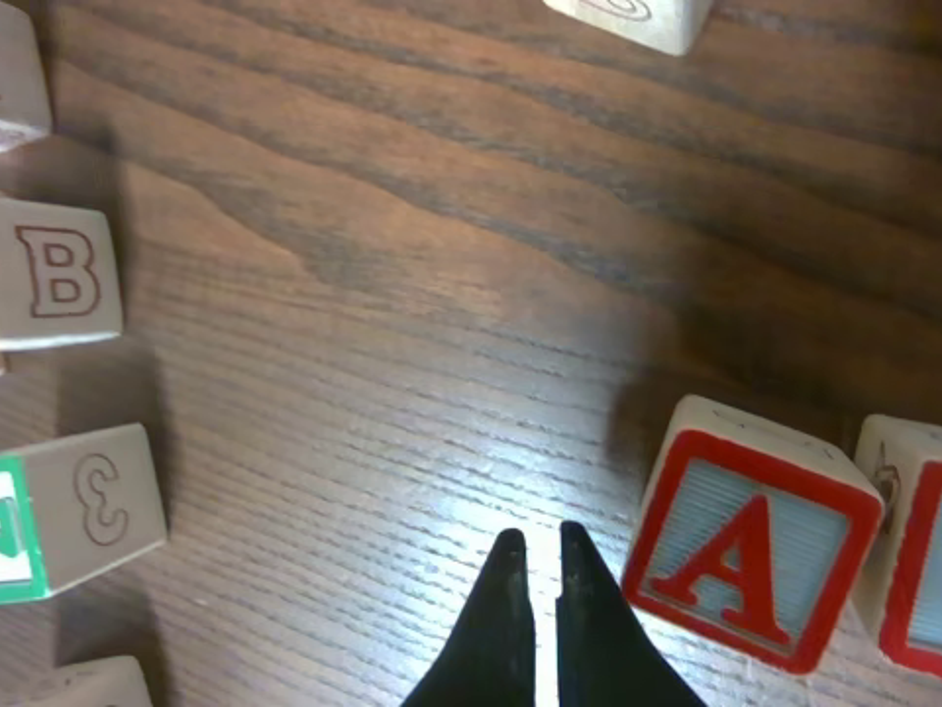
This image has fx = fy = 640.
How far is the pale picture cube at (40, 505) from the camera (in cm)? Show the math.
Physical span: about 2.9 cm
Edges: (28, 448), (60, 590)
Span in pixels = sqrt((60 - 28)^2 + (590 - 448)^2) = 146 px
Distance = focal length * physical span / span in pixels = 640 * 2.9 / 146 = 12.7 cm
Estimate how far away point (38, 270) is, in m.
0.132
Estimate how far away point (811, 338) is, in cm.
11.2
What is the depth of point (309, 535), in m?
0.143
